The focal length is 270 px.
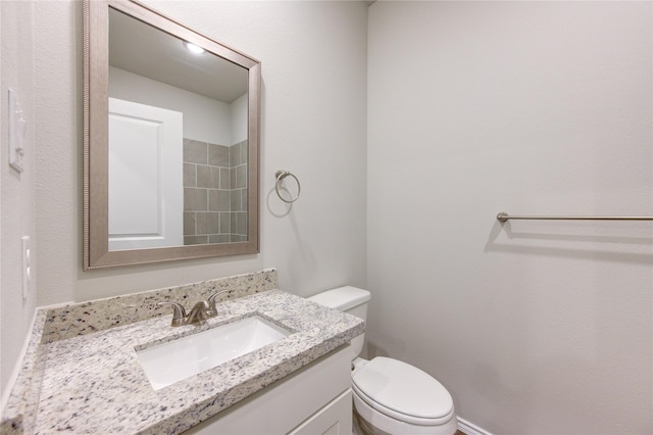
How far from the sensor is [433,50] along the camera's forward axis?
1.48 meters

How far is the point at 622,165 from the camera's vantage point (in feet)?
3.27

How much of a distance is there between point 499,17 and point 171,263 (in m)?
1.79

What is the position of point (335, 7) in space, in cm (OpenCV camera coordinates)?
(5, -121, 154)

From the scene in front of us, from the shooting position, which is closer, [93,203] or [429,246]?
[93,203]

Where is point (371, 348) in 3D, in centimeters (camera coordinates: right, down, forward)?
(31, 88, 180)

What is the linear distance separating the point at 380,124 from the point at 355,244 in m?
0.79

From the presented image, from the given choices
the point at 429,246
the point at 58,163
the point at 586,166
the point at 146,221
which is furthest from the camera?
the point at 429,246

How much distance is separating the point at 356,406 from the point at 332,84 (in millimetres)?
1621

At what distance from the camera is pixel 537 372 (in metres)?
1.18

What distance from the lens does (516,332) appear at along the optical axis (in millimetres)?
1229

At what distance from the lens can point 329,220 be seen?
4.98 feet

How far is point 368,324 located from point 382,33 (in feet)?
6.23

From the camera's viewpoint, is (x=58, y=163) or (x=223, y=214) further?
(x=223, y=214)

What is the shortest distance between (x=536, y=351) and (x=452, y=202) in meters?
0.76

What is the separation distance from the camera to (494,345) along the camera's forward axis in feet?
4.24

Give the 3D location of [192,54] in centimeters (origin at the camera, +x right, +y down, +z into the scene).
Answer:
(-50, -61, 100)

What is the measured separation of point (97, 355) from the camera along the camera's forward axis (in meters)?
0.67

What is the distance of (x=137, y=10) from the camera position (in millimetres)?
858

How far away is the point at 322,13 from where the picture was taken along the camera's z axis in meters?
1.46

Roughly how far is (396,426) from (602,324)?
2.94ft

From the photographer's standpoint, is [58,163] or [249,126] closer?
[58,163]

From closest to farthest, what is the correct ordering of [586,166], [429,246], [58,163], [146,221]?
1. [58,163]
2. [146,221]
3. [586,166]
4. [429,246]
